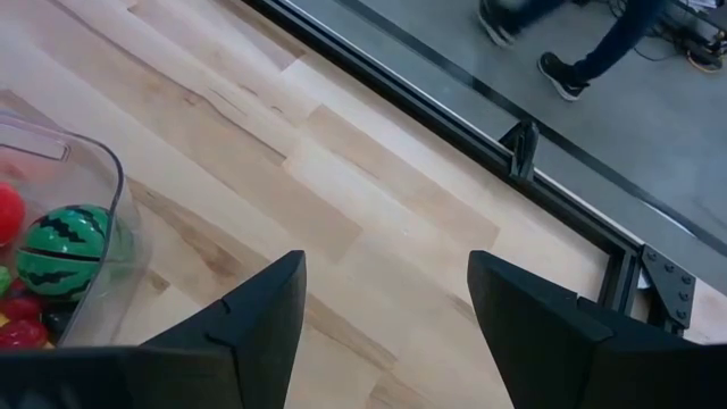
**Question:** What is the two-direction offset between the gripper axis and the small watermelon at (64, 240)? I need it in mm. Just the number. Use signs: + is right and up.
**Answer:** [-190, -43]

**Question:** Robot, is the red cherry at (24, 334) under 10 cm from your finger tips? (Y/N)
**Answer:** N.

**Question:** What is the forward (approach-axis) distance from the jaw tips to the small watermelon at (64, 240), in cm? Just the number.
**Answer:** 10.2

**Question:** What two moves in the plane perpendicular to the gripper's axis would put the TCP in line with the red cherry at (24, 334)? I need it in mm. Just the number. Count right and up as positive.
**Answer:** [-210, -94]

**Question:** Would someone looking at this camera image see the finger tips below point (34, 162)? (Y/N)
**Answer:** Y.

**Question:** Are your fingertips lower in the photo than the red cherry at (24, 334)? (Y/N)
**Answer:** N.

